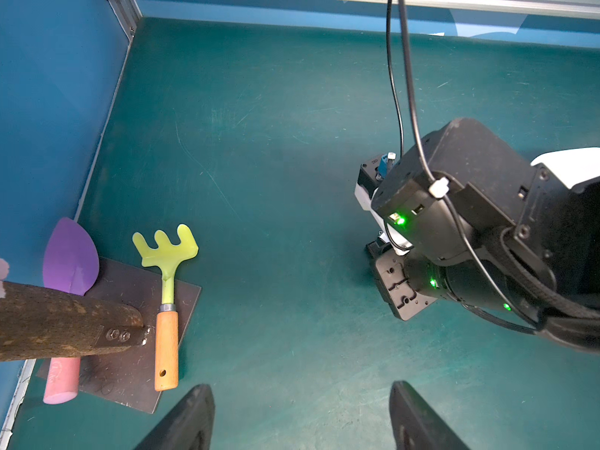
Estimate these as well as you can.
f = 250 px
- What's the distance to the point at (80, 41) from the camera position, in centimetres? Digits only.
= 37.0
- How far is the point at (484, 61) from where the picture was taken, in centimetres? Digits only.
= 46.9
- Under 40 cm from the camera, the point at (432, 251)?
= Yep
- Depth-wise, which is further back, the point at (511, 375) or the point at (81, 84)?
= point at (81, 84)
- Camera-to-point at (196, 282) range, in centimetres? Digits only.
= 32.5
